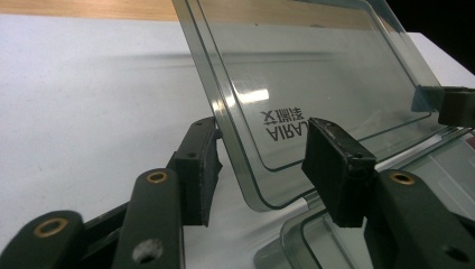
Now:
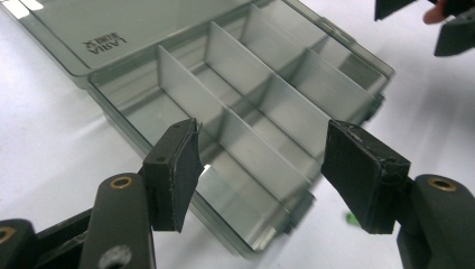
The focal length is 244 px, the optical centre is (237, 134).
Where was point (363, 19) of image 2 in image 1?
out of view
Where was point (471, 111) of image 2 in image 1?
out of view
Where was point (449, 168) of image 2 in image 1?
out of view
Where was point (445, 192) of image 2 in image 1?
on the gripper
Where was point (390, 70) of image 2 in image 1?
out of view
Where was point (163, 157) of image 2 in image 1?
on the gripper
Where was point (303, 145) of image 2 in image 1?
out of view
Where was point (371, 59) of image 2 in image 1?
out of view
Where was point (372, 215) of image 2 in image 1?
on the gripper
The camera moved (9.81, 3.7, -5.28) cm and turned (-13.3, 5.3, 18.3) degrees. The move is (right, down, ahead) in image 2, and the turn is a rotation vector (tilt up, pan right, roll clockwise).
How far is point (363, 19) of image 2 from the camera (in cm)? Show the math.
In image 1: out of view, so can't triangulate
Depth by eye: about 31.6 cm
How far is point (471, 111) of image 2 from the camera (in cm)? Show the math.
In image 1: out of view, so can't triangulate
Depth by eye: about 27.2 cm
